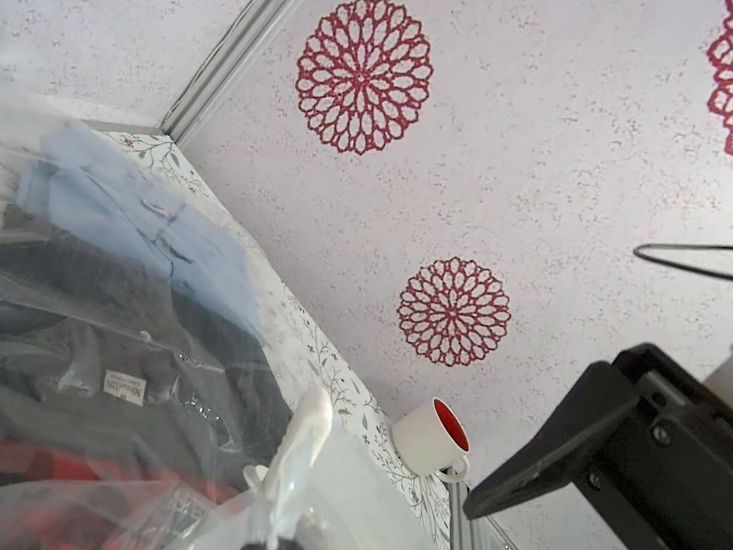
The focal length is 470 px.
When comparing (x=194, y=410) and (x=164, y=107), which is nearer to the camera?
(x=194, y=410)

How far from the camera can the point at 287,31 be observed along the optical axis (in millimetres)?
739

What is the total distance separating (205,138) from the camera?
2.609ft

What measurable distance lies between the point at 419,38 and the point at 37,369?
2.119ft

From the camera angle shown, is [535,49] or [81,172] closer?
[81,172]

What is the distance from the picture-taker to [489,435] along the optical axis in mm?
835

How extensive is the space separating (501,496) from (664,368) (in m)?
0.084

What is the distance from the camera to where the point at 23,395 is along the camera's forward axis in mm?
262

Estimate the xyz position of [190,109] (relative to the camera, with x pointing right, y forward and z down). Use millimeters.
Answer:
(-299, 756, -258)

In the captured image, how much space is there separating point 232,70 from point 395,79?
25.6 centimetres

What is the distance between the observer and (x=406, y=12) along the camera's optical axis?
711 millimetres

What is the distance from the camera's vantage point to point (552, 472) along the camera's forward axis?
21.1 centimetres

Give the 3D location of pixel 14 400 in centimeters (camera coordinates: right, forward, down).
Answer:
(-22.1, 25.7, 7.4)

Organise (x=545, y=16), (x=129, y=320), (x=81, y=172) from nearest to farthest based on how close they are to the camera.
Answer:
(x=129, y=320), (x=81, y=172), (x=545, y=16)

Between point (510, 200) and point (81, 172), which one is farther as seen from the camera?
point (510, 200)

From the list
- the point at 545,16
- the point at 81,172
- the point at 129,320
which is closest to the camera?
the point at 129,320

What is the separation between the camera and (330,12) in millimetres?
725

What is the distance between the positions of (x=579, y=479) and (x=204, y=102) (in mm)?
736

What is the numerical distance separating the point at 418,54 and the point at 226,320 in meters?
0.475

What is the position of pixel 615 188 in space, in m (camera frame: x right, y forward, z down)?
(0.330, 0.720, -0.109)

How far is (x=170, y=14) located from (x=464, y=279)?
545mm

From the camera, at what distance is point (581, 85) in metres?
0.701

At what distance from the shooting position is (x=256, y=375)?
0.465 metres
